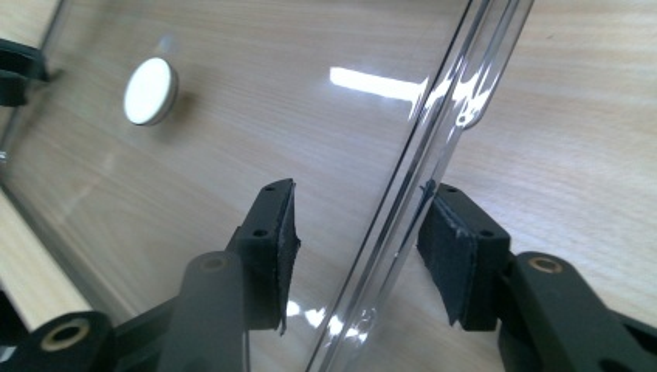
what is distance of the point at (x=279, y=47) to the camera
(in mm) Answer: roughly 170 mm
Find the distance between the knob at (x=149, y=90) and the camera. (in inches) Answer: roughly 6.5 in
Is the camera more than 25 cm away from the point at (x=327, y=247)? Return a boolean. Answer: false
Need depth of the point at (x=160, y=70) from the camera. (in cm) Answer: roughly 16.7 cm
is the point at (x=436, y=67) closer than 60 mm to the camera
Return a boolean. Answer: false
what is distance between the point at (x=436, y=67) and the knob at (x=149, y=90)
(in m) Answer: roughly 0.136 m
